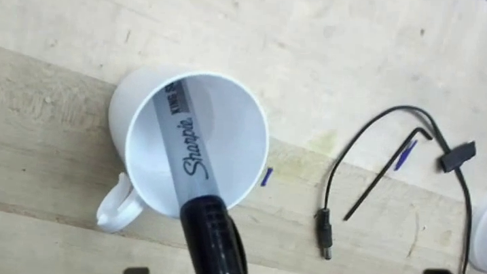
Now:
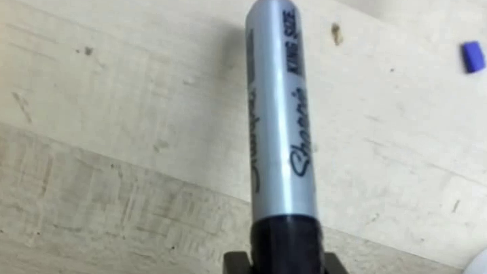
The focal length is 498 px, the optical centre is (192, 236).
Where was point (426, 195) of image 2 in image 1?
[97, 25]
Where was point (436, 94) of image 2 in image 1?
out of view
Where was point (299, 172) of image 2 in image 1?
moved
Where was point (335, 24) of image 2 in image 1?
out of view
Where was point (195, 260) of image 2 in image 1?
out of view
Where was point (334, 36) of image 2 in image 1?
out of view
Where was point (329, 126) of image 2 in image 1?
out of view
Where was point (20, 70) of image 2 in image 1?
out of view
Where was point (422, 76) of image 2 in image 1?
out of view
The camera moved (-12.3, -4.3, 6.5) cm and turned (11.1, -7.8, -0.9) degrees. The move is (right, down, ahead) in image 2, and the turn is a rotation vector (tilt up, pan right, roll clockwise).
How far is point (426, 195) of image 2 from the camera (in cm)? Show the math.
Same point in image 1: (97, 25)
Lens distortion: small
With the camera's turn undone = (97, 25) rotated by (-11.1, 7.8, 0.9) degrees = (172, 133)
Shift in x = 172 - 426 = -254 px
Pixels from centre = 172 - 192 = -20 px
Depth = (focal length * move right - pixels from centre * move ahead) / shift = (498 * (-12.3) - (-20) * 6.5) / (-254) = (-6125.4 - (-130)) / (-254) = -5995.4 / (-254) = 23.6 cm
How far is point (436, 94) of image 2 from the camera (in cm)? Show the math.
Same point in image 1: out of view, so can't triangulate
Depth ≈ 22.7 cm
